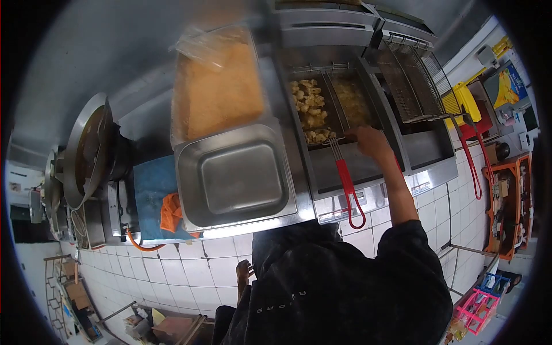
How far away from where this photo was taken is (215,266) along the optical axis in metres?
1.355

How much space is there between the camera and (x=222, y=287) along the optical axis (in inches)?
52.23

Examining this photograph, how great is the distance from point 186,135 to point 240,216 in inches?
13.51

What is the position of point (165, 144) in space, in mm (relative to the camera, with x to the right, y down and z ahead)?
(-504, -145, 683)

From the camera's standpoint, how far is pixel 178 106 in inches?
20.89

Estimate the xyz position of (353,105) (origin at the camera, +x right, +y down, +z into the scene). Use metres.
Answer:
(0.347, -0.319, 0.690)

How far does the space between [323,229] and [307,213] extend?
0.299ft

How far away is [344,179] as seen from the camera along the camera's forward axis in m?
0.484

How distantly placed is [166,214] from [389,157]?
0.750 meters

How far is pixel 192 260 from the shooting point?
138.4cm

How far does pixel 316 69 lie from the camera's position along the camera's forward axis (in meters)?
0.656

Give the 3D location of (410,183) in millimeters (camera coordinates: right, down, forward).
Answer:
(787, 44, 812)

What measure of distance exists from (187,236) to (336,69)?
954 millimetres

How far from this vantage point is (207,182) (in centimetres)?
57.1

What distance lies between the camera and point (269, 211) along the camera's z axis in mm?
565

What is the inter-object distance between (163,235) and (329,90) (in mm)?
902

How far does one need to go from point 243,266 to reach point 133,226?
555mm

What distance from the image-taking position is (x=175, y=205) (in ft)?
1.745
